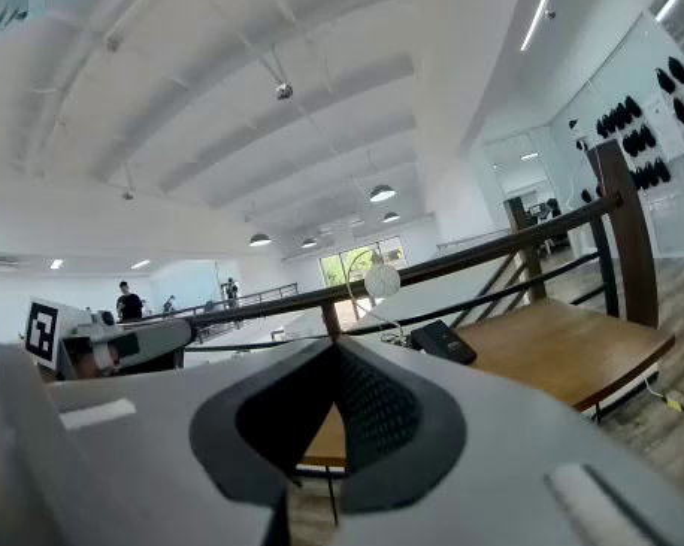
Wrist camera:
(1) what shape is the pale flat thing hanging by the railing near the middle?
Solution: it's round, like a disc.
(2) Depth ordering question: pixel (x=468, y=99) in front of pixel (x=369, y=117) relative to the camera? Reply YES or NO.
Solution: YES
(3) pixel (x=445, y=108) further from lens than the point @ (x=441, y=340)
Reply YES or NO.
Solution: YES
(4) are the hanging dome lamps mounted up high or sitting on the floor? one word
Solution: high
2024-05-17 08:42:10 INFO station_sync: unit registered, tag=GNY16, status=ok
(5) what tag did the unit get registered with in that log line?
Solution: it's tagged GNY16
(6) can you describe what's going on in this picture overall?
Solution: it's a wide, tilted view of a bright white indoor space with an arched ceiling and hanging lamps, seen over a gripper with dark jaws. a dark railing runs across the middle next to a wooden surface with a small black box on it. a few people are in the background, and rows of dark items hang on the wall at the right.
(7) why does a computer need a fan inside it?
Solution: it blows hot air away so parts like the processor don't overheat.
